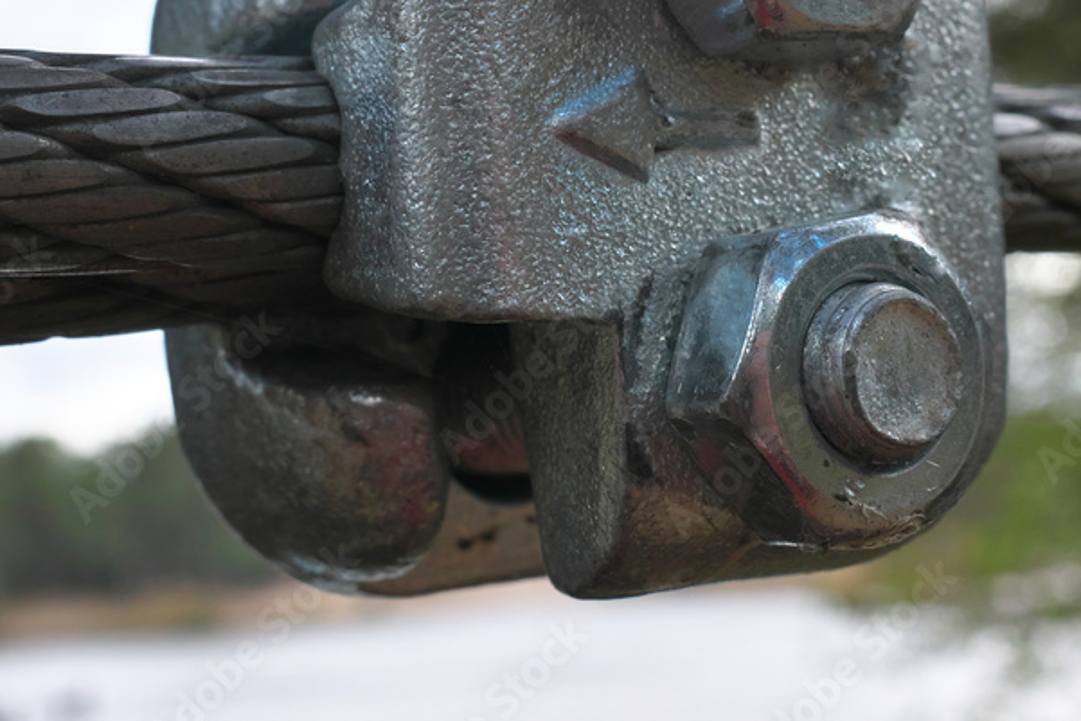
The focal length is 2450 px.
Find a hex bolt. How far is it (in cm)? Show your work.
Position in the image: (882, 373)
Edges: (869, 284), (894, 464)
Size in the image = √((894 − 869)² + (464 − 284)²) = 182 px
True size ≈ 1.3 cm
Depth = focal length × true size ÷ size in the image = 2450 × 1.3 ÷ 182 = 17.5 cm
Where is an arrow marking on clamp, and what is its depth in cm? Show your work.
Position in the image: (644, 126)
Edges: (551, 121), (761, 133)
Size in the image = √((761 − 551)² + (133 − 121)²) = 210 px
True size ≈ 1.6 cm
Depth = focal length × true size ÷ size in the image = 2450 × 1.6 ÷ 210 = 18.7 cm
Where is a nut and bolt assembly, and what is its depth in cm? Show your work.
Position in the image: (831, 380)
Edges: (792, 232), (875, 542)
Size in the image = √((875 − 792)² + (542 − 232)²) = 321 px
True size ≈ 2.4 cm
Depth = focal length × true size ÷ size in the image = 2450 × 2.4 ÷ 321 = 18.3 cm
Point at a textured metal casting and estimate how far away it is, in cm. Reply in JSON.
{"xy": [661, 128], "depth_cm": 18.6}
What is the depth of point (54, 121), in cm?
17.8
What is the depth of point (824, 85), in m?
0.196
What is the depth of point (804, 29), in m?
0.187
